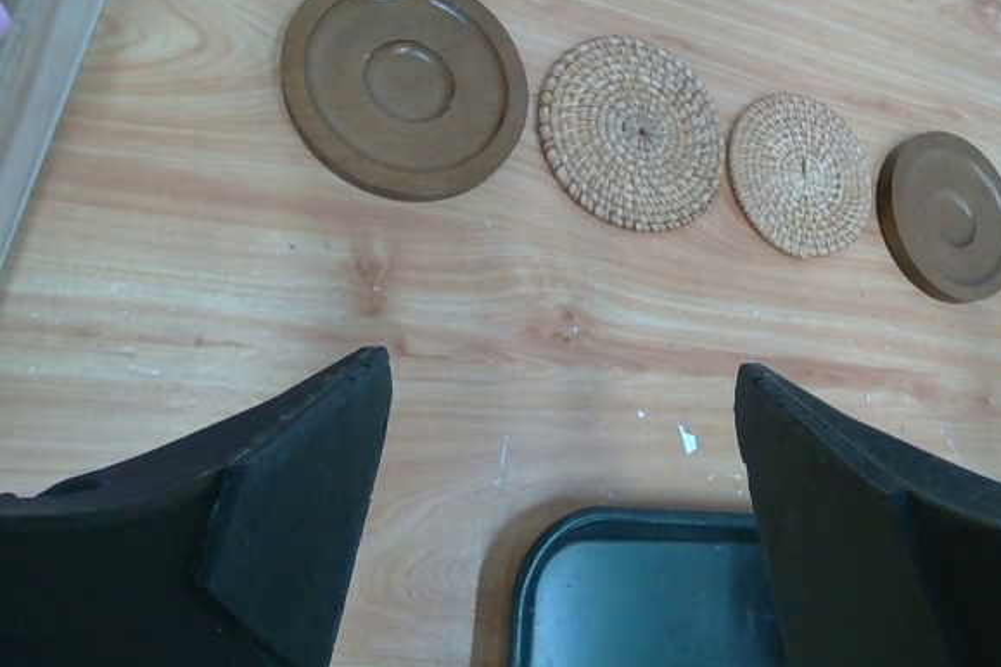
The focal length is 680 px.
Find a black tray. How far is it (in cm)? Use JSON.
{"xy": [640, 603], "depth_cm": 29.9}
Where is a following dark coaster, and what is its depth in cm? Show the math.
Position in the image: (943, 201)
Edges: (908, 140), (986, 296)
Apparent size = √((986 - 908)² + (296 - 140)²) = 174 px
True size ≈ 10.7 cm
Distance = focal length × true size / apparent size = 680 × 10.7 / 174 = 41.8 cm
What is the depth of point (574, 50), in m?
0.34
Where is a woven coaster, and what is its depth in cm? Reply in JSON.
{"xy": [628, 120], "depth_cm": 34.5}
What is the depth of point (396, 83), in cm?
30.2
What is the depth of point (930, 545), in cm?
6.9
